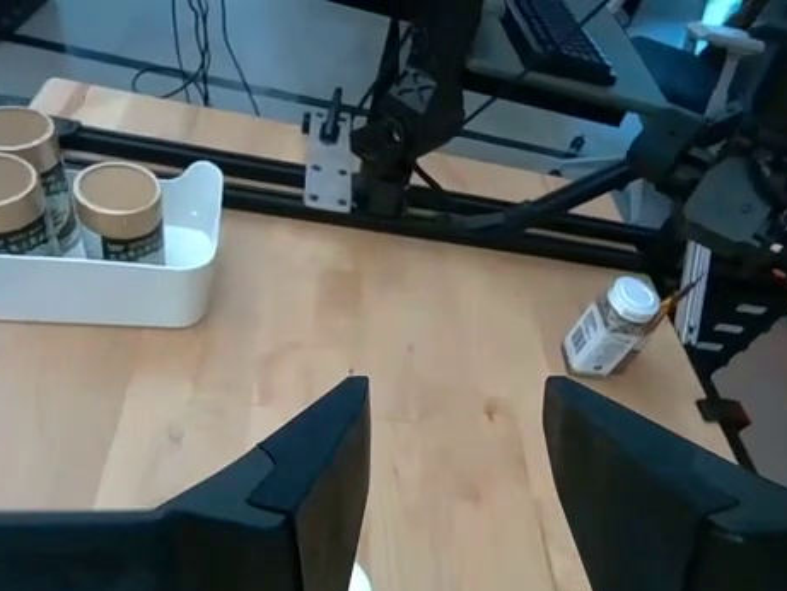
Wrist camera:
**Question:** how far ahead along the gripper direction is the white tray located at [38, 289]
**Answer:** 293mm

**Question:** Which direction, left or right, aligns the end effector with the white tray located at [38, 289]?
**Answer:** left

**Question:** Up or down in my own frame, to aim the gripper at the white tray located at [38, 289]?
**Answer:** down

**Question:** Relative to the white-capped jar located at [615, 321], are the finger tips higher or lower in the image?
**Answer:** lower

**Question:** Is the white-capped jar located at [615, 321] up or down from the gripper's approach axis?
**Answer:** down

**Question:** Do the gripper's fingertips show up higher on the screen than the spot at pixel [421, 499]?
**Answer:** yes

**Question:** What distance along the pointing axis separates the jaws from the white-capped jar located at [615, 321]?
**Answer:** 370mm

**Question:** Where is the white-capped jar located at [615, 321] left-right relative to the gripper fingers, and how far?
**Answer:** right 178mm

